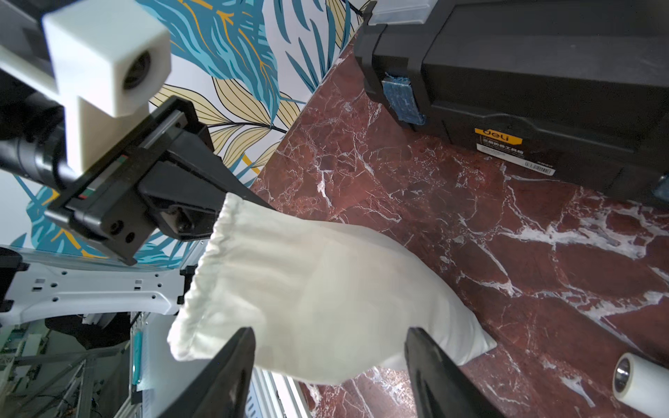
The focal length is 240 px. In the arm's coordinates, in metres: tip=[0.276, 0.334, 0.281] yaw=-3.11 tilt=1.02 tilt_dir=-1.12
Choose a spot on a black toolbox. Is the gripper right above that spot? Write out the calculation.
Black toolbox: at (537, 82)
Going straight down, the gripper lands at: (447, 326)
Offset right in the image: about 0.120 m
Offset up in the image: about 0.162 m
Image right, in the arm's axes = (cos(yaw), sin(yaw)) = (cos(-3.11), sin(-3.11)) = (-1.000, -0.032)
Image up, in the arm's axes = (-sin(yaw), cos(yaw)) = (0.032, -1.000)
Move = offset right * image right + offset up * image up = 0.120 * (-1.000, -0.032) + 0.162 * (0.032, -1.000) = (-0.115, -0.166) m
Goal = tip + move = (0.276, 0.334) + (-0.115, -0.166) = (0.161, 0.168) m
Distance to move = sqrt((-0.115)^2 + (-0.166)^2) = 0.202 m
Lined up (within 0.02 m)? 0.202 >= 0.02, so no
